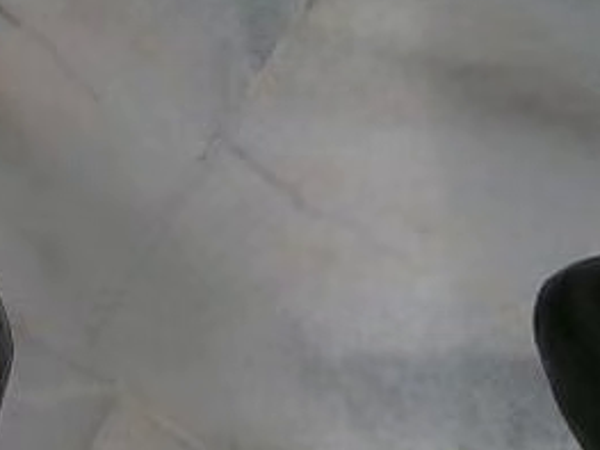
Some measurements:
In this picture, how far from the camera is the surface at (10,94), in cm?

66.2 cm

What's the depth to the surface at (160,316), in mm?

647 mm

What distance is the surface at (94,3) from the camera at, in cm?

67.0 cm

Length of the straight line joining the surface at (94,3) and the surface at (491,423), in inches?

16.2 in

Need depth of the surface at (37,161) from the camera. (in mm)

658 mm

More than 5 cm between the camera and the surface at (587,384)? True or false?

true

